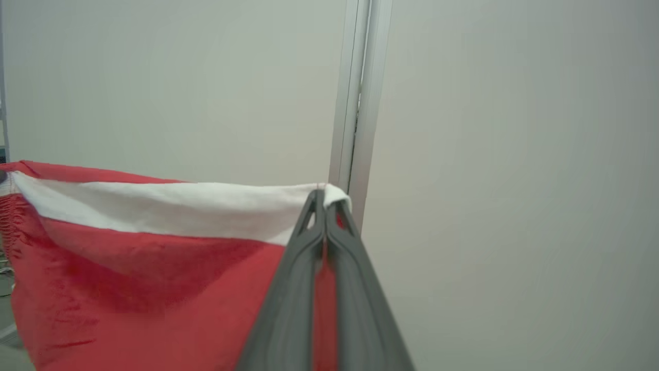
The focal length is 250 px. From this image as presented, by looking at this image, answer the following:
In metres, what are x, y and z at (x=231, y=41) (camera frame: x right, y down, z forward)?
(-0.181, -0.267, 0.477)

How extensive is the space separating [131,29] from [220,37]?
224 mm

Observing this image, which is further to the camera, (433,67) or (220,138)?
(220,138)

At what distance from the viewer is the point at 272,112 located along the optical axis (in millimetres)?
475

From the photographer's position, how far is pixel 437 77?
0.401 meters

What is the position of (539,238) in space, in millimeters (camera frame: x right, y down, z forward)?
(340, 90, 391)

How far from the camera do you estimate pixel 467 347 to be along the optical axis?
1.436ft

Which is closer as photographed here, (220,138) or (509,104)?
(509,104)

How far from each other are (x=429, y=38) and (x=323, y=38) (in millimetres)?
176

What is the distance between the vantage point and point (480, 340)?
43.1cm

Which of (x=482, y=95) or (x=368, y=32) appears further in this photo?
(x=368, y=32)

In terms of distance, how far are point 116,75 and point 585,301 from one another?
1.002 metres

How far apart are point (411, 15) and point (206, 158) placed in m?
0.459

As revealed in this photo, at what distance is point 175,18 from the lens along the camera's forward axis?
0.497m

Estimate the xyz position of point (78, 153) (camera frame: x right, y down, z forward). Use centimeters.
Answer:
(-61.9, -7.2, 60.8)

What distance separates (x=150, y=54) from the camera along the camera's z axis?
0.521 metres

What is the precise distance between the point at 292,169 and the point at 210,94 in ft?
0.743

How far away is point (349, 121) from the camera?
1.475 feet

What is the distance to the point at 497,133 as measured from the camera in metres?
0.390

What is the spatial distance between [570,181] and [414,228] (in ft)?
0.800

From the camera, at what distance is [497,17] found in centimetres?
37.0
